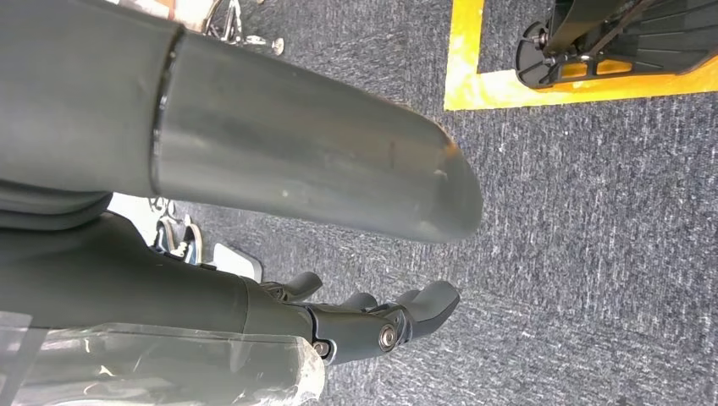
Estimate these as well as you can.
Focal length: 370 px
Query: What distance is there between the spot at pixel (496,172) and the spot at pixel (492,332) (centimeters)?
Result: It's about 28.8 cm.
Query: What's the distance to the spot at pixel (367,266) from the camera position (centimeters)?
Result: 86.5 cm.
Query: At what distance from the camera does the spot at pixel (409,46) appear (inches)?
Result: That's 30.1 in.
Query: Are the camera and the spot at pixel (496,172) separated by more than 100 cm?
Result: no
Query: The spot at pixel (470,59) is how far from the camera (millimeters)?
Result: Roughly 671 mm.
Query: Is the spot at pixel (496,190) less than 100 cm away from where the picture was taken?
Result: yes
